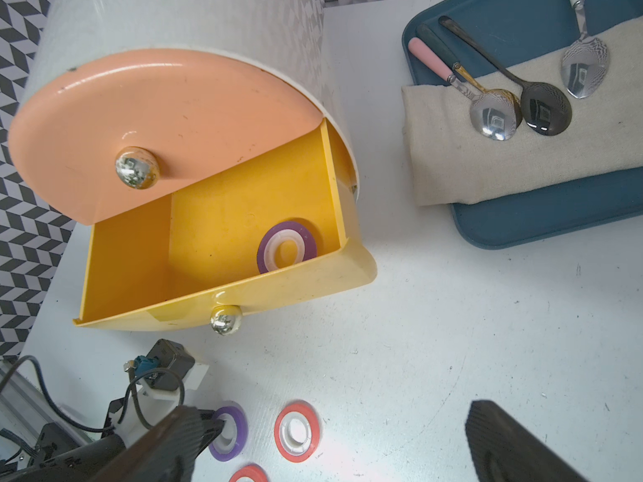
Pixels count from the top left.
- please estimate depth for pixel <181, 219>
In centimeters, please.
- I'd estimate 29.5 cm.
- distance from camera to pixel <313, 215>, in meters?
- It's about 0.246 m away.
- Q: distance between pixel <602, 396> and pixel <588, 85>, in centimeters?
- About 26.5 cm.
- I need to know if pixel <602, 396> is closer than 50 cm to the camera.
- Yes
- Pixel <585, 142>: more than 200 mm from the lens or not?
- Yes
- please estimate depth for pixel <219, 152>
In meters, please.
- 0.178 m.
